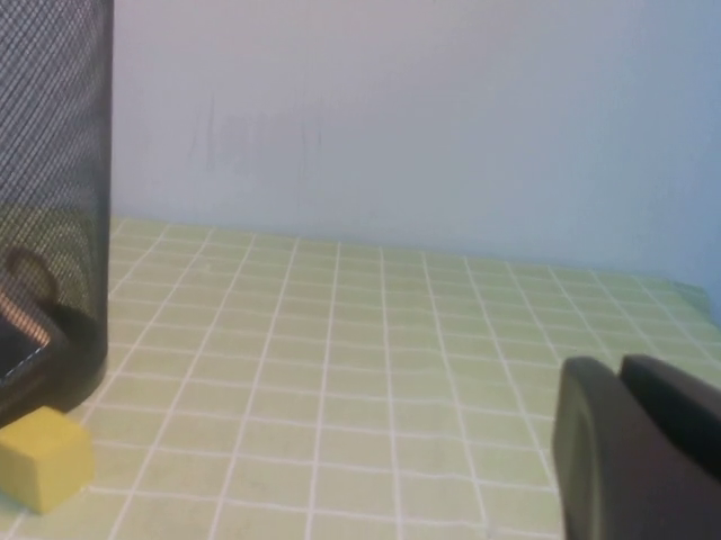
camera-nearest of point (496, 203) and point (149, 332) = point (149, 332)
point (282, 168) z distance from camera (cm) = 72.7
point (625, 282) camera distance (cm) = 76.9
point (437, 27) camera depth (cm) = 66.5
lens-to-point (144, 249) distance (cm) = 69.1
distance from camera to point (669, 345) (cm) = 63.9
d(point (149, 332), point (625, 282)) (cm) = 51.6
